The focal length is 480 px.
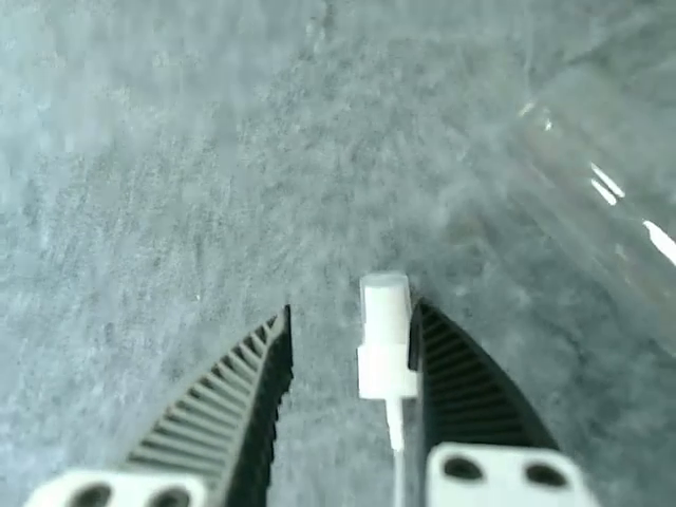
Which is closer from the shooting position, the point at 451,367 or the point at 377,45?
the point at 451,367

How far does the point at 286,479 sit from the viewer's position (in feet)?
0.56

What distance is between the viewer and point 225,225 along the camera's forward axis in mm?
186

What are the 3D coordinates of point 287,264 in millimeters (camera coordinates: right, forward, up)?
(-18, 179, -2)

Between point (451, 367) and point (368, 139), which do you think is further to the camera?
point (368, 139)

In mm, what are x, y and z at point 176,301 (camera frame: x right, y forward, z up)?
(-63, 188, -17)

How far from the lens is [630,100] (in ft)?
0.51

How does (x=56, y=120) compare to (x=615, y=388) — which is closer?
(x=615, y=388)

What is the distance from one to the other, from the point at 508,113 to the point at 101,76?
16.7 centimetres

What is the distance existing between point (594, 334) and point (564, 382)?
0.02 meters

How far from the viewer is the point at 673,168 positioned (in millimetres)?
152

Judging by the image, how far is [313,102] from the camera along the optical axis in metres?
0.18

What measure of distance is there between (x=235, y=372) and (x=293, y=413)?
0.07 meters

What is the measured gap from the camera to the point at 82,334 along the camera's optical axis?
197mm

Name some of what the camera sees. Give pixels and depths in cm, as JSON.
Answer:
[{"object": "grey carpet", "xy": [158, 158], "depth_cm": 19.5}]

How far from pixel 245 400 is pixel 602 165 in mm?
136

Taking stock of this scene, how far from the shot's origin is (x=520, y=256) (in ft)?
0.53

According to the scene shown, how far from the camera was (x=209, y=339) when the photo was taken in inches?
7.22
